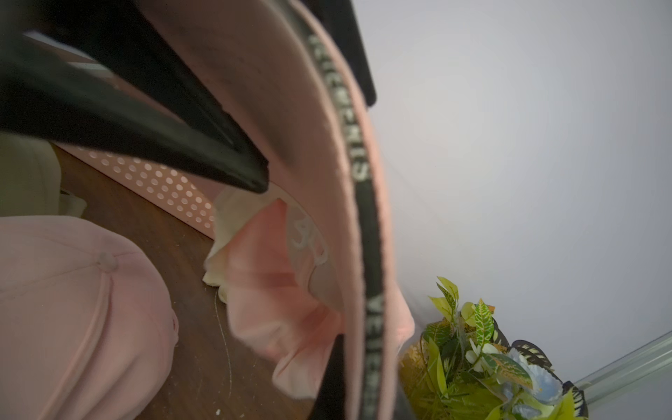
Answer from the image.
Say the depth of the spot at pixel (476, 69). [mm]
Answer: 454 millimeters
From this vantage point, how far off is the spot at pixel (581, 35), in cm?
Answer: 40.0 centimeters
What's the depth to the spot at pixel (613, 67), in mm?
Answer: 390 millimeters
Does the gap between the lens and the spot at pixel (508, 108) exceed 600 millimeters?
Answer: no
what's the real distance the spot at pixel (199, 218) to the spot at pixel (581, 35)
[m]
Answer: 0.701 meters
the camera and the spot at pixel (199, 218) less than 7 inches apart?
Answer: no
